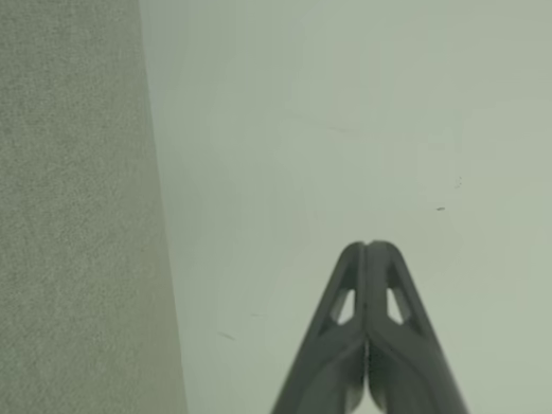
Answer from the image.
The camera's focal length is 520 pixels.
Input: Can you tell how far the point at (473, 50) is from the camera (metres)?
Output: 0.462 m
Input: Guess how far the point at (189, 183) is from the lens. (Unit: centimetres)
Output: 56.9 cm
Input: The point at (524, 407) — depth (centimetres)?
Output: 61.5 cm
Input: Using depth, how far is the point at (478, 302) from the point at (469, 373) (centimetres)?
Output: 10.3 cm
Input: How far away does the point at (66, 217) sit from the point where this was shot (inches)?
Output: 9.5 in
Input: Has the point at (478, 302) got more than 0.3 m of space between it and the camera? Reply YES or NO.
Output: YES
